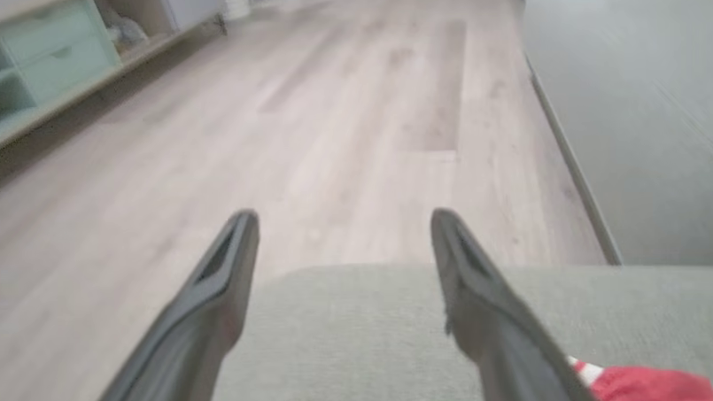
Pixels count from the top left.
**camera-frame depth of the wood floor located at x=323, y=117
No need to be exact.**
Seen from the camera, the wood floor located at x=323, y=117 lies at a depth of 57 in.

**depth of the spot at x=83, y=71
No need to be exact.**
Seen from the camera, the spot at x=83, y=71 lies at a depth of 66 in.

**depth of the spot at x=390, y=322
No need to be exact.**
Seen from the camera, the spot at x=390, y=322 lies at a depth of 12 in.

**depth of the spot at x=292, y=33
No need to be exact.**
Seen from the camera, the spot at x=292, y=33 lies at a depth of 94 in.

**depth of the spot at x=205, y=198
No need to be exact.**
Seen from the camera, the spot at x=205, y=198 lies at a depth of 46 in.

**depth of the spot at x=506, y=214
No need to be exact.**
Seen from the camera, the spot at x=506, y=214 lies at a depth of 36 in.

